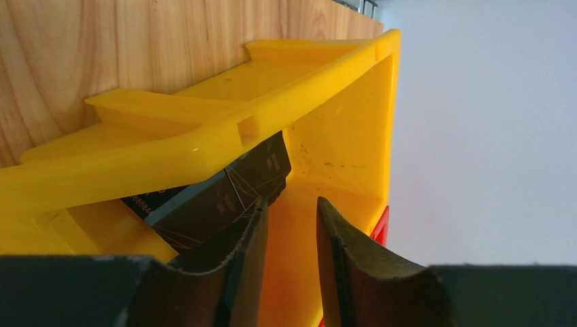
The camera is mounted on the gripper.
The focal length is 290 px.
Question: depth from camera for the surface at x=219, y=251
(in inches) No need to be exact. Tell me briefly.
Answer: Roughly 3 inches from the viewpoint.

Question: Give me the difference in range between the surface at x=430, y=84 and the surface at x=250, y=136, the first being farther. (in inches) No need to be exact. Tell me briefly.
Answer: Around 11 inches, I think.

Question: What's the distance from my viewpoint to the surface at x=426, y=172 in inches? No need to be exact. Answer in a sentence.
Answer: The surface at x=426, y=172 sits about 15 inches away.

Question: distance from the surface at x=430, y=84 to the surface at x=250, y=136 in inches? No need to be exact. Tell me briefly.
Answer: 14 inches

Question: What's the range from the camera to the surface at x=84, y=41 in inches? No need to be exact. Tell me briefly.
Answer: Maybe 4 inches.

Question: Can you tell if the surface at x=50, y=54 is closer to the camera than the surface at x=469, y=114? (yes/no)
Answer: yes

